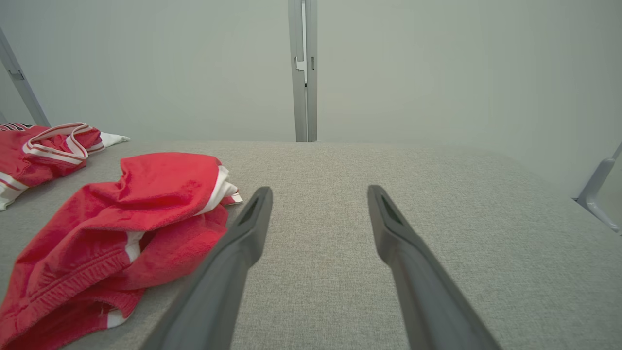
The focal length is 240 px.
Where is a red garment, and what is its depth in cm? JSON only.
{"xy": [134, 230], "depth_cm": 16.4}
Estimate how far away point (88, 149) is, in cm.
43.8
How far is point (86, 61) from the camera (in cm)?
70.3
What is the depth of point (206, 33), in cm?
65.1
